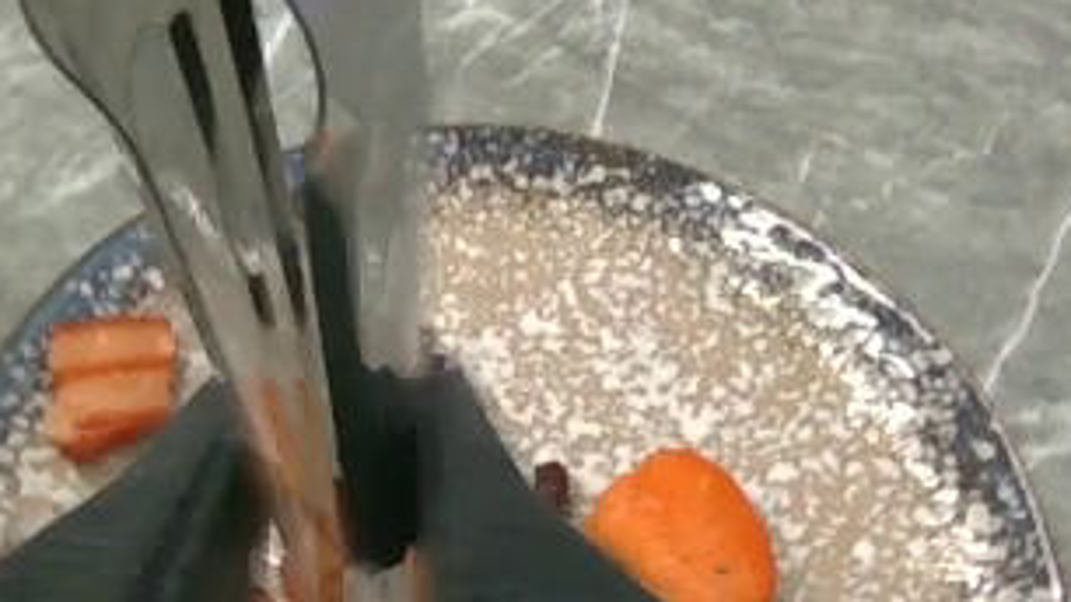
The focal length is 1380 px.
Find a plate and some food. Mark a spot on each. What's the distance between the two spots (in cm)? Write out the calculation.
Plate: pixel (621, 299), depth ≈ 38.2 cm
Food: pixel (677, 519), depth ≈ 32.2 cm
Difference across the image ≈ 4.9 cm
Depth difference = 38.2 - 32.2 = 6.0 cm
Distance = √(difference across the image² + depth difference²) = √(4.9² + 6.0²) = 7.7 cm
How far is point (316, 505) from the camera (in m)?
0.123
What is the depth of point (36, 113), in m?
0.436
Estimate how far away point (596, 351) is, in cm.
37.3
